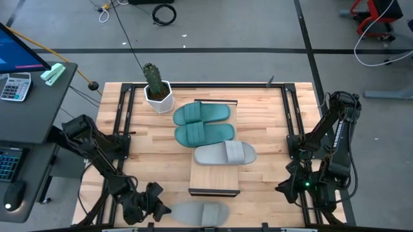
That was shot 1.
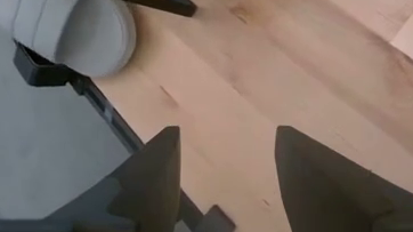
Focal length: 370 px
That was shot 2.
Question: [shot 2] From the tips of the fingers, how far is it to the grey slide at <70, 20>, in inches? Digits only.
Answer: 10.0

